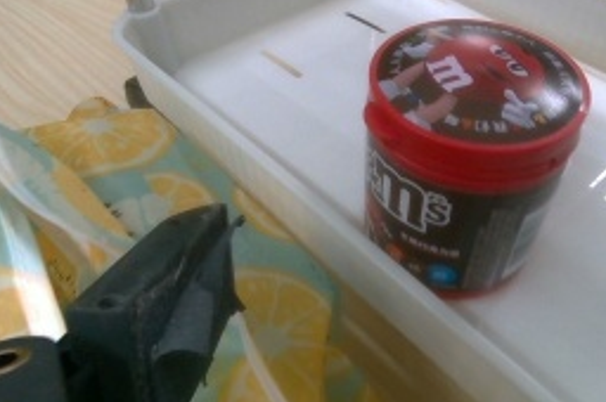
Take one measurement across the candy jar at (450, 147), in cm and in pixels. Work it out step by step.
Physical span ≈ 6.0 cm
Opposite edges: (365, 107), (551, 195)
Span in pixels = √((551 − 365)² + (195 − 107)²) = 206 px
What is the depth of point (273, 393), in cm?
12.8
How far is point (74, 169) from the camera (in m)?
0.176
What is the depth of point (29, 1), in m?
0.403
